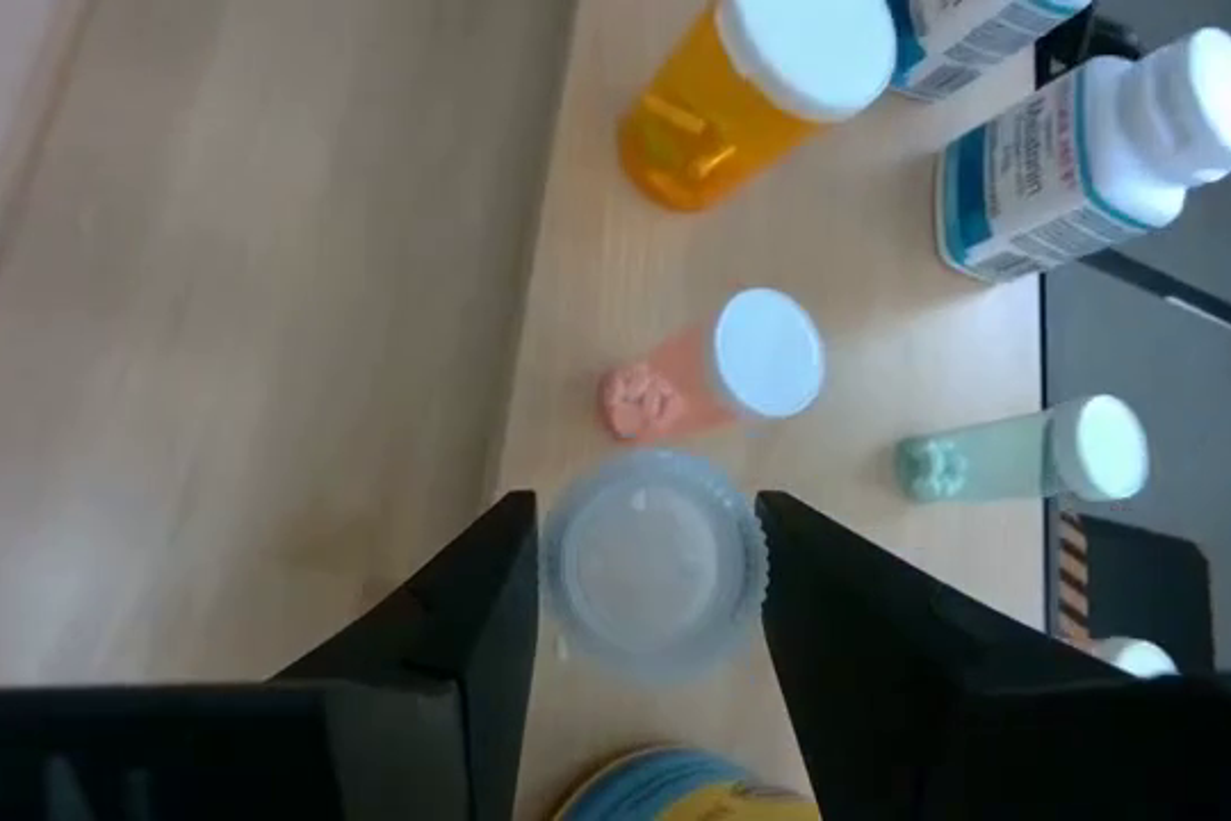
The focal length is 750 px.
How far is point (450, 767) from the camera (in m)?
0.056
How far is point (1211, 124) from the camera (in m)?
0.188
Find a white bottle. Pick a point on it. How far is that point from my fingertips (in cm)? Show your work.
Where the fingertips would meet: pixel (671, 532), depth: about 10.9 cm
White bottle: pixel (1072, 172), depth: about 21.3 cm
Ahead = object depth - fingertip depth = 21.3 - 10.9 = 10.4 cm
Right of the fingertips: about 12.7 cm
Down from the fingertips: about -8.6 cm
Total distance = sqrt(ahead^2 + right^2 + down^2) = sqrt(10.4^2 + 12.7^2 + (-8.6)^2) = 18.5 cm
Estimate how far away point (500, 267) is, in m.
0.243
